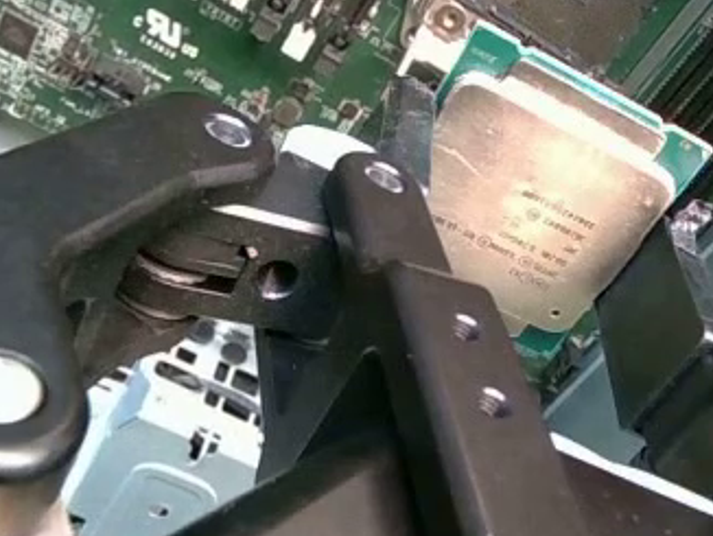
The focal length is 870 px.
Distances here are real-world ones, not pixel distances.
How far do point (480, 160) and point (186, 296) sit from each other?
57 mm

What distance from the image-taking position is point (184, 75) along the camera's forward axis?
0.277m

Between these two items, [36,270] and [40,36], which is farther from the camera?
[40,36]

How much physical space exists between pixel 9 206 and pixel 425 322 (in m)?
0.038

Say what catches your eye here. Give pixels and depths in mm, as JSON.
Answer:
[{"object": "cpu", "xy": [560, 200], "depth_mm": 141}]

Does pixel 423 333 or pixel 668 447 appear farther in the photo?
pixel 668 447

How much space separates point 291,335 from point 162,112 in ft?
0.100

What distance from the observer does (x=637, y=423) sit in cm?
12.6

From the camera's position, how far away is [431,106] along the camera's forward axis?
137 mm

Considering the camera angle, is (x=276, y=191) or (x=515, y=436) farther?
(x=276, y=191)

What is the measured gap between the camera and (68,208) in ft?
0.267

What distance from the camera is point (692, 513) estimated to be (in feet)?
0.284

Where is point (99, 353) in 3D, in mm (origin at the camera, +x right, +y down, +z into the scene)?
(-28, 9, 100)

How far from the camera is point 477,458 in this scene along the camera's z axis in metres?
0.069

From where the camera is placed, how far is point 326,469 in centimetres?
7.2

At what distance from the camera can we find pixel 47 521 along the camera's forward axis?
66 mm

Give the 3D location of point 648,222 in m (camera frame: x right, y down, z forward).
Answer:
(0.049, -0.008, 0.142)
